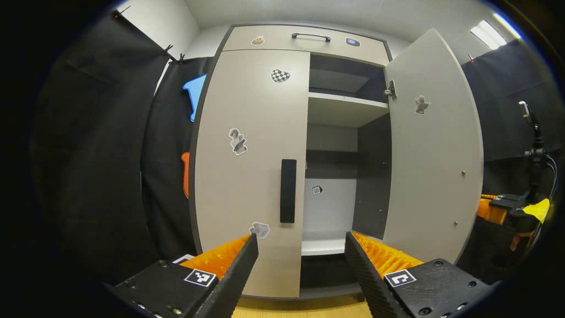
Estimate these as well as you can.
1. What distance is there between the spot at pixel (x=419, y=243) and the spot at pixel (x=203, y=152), in cm?
51.4 cm
2. Looking at this photo, is the spot at pixel (x=419, y=243) or the spot at pixel (x=379, y=99) farther from where the picture was taken?
the spot at pixel (x=379, y=99)
3. Quick one: the spot at pixel (x=287, y=51) nearer the lens than the spot at pixel (x=191, y=132)? (Y/N)
Y
4. I'd like the distance from the camera to the spot at pixel (x=283, y=164). Use cm.
34.0 cm
5. Between the spot at pixel (x=203, y=152) and the spot at pixel (x=329, y=123), which is further from where the shot was taken?
the spot at pixel (x=329, y=123)
6. In three-dimensional space, how far apart are the spot at pixel (x=379, y=99) and the spot at pixel (x=287, y=51), in cm?
31.5 cm
